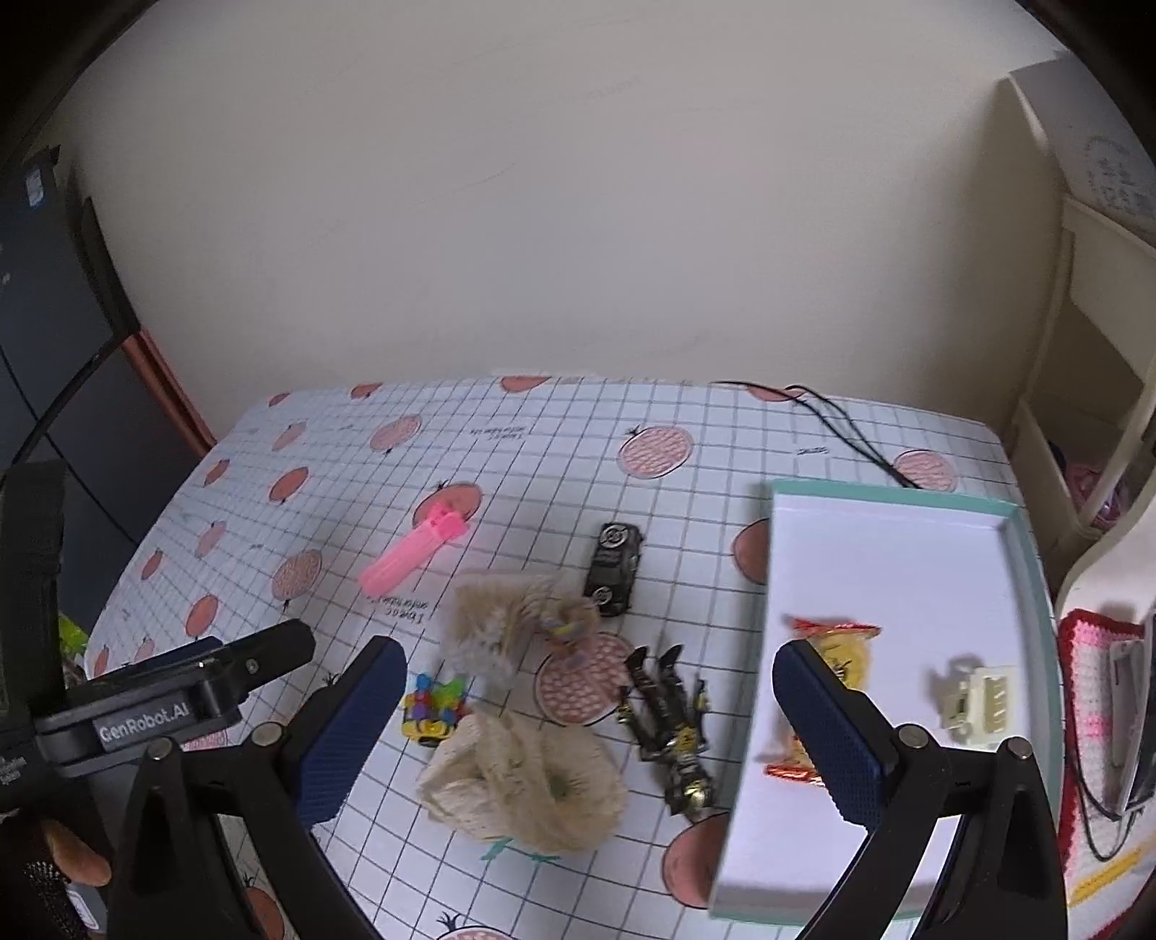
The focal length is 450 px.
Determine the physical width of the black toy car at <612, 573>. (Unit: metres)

I'd estimate 0.032 metres.

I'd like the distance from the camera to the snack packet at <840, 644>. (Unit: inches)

It's 8.7 inches away.

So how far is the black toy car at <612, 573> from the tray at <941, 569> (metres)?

It comes to 0.254 metres.

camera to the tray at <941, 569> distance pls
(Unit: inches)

Somewhere near 10.0 inches.

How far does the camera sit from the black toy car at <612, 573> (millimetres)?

I'd estimate 306 millimetres.

